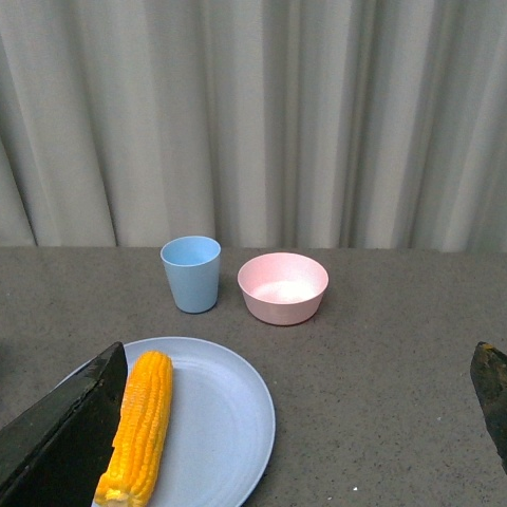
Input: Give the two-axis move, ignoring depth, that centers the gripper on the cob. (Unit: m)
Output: 0.105 m to the left, 0.231 m down
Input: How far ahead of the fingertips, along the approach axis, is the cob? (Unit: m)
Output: 0.111 m
